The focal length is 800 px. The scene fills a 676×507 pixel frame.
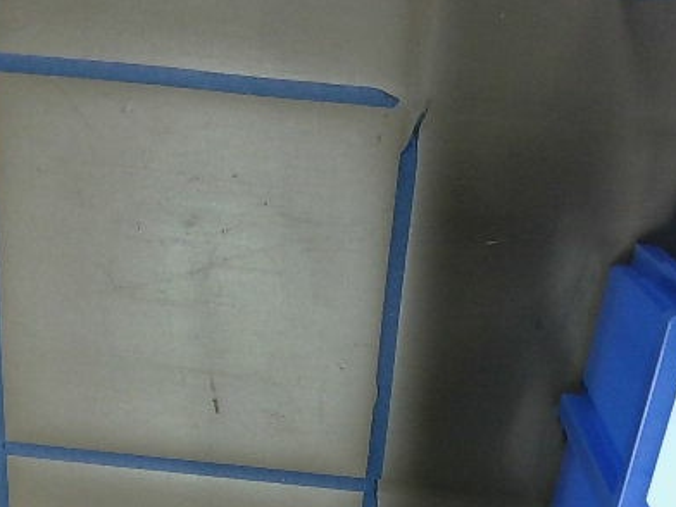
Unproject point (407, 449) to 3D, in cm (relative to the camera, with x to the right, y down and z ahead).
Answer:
(4.3, 12.1, 48.8)

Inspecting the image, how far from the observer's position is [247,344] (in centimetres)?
48.1

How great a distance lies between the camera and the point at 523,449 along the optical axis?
1.579 feet

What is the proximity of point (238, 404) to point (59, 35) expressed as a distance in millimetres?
234

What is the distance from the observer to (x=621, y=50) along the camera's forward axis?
42.1 cm

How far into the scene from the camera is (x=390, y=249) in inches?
18.03

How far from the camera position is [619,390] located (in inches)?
15.52

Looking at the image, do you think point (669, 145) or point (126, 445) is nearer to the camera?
point (669, 145)

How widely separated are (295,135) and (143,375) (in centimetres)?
17.5

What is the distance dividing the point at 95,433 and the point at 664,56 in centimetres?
40.1

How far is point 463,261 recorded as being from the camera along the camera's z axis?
45.6 cm

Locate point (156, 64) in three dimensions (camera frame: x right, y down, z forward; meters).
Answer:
(-0.099, -0.103, 0.446)

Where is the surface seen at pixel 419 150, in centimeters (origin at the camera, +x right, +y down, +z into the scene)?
(4.6, -5.7, 44.3)

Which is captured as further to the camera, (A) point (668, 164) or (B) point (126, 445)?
(B) point (126, 445)

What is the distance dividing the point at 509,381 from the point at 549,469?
0.06m

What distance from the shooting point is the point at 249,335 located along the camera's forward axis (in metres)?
0.48

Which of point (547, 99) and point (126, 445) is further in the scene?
point (126, 445)

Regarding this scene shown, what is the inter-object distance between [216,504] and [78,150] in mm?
235

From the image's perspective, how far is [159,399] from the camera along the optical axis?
495 mm

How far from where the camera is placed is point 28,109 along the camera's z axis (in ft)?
1.50

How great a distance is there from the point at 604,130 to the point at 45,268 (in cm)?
33.0
